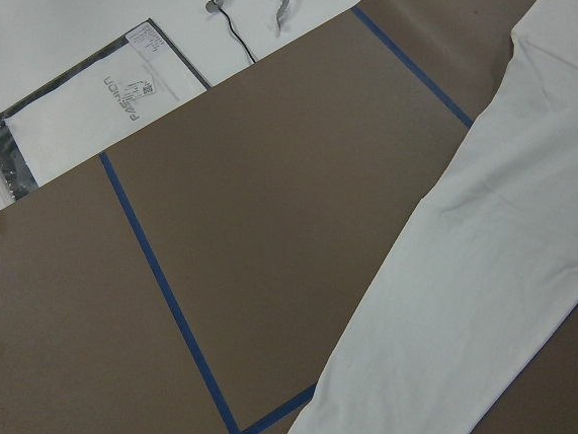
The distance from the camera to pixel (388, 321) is 19.0 inches.
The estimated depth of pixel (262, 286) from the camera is 20.5 inches.
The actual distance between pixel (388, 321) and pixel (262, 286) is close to 5.5 inches.
